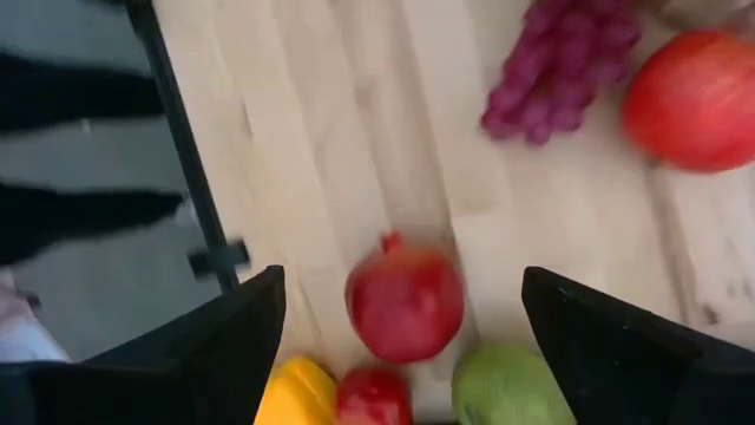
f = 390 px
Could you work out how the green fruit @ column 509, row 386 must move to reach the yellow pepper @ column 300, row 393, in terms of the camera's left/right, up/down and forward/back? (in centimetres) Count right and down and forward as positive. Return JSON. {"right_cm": -14.4, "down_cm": 3.5, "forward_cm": 6.6}
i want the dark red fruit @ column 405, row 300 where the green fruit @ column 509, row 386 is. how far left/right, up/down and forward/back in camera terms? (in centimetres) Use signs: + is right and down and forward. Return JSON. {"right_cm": 6.6, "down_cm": 5.7, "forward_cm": 1.1}
